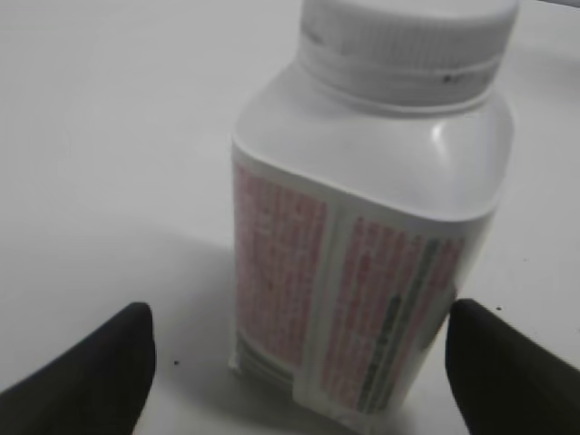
does the spot at pixel [1, 140] sit closer to the lens than the spot at pixel [176, 282] does
(Y/N) N
Can you tell how far the spot at pixel [563, 156] is from the camera? Reply in plain English. 24.1 centimeters or so.
Estimate the distance from the camera to the spot at pixel [65, 34]. Reply in plain English. Roughly 30.9 centimeters from the viewpoint.
Could you estimate how much farther the spot at pixel [162, 166] is from the camera than the spot at pixel [244, 390]? Reply in plain English. 8.0 centimeters farther.
I want to know how far the spot at pixel [171, 231] is from the camera. Reply in plain English. Somewhere near 17.1 centimeters.
